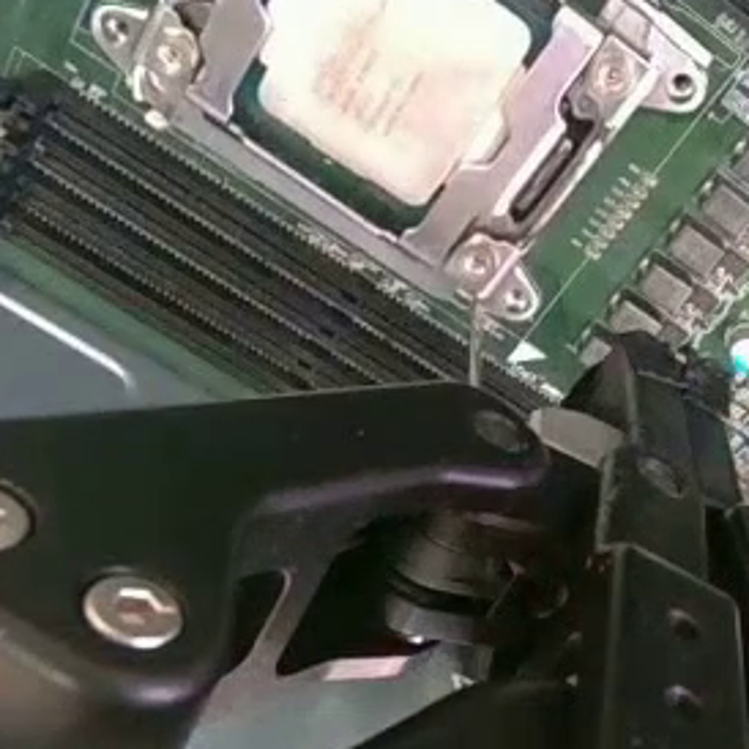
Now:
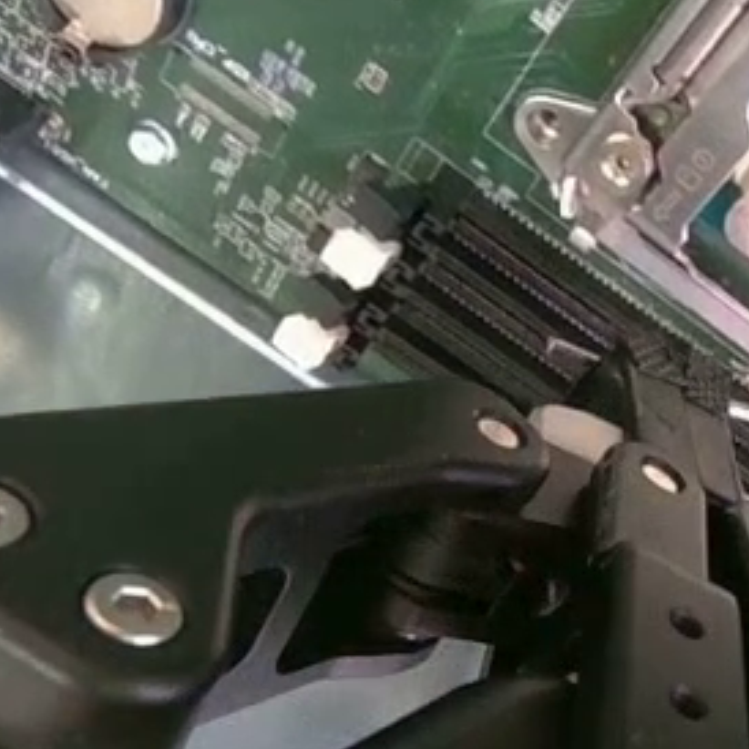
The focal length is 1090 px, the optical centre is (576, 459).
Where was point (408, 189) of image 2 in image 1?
[3, 79]
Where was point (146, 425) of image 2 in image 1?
on the gripper
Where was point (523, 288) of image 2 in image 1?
[120, 171]
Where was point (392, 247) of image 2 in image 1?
out of view
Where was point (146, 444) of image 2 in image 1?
on the gripper
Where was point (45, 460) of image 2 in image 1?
on the gripper
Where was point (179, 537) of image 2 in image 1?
on the gripper
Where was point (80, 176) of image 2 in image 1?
out of view
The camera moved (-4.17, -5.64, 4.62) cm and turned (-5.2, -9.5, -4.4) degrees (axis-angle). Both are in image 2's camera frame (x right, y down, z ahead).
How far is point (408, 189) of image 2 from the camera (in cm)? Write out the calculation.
Same point in image 1: (3, 79)
Lens distortion: too large to triangulate
Depth: about 16.3 cm
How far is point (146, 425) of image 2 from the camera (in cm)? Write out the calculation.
Same point in image 1: it moves with the camera, so can't triangulate
Depth: about 8.5 cm
